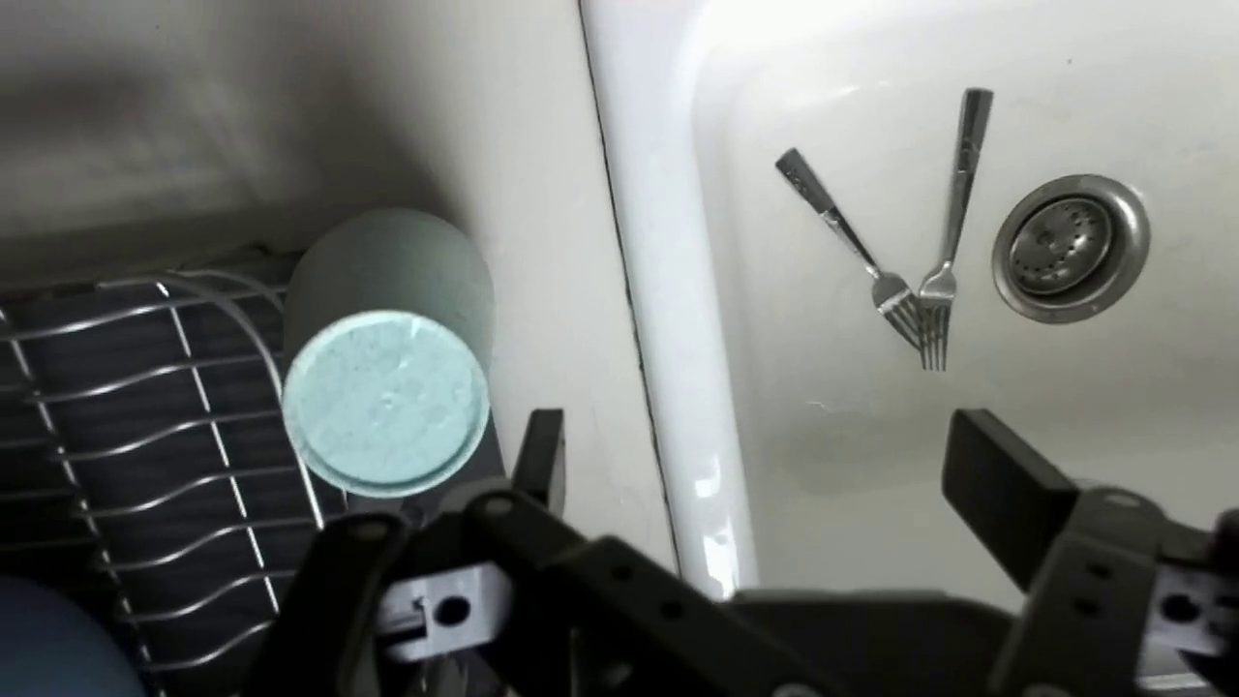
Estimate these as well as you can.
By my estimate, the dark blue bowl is 34.3 centimeters from the camera.
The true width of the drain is 11.3 centimeters.
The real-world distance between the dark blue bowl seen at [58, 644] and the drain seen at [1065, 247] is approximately 68.4 centimeters.
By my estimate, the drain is 54.9 centimeters from the camera.
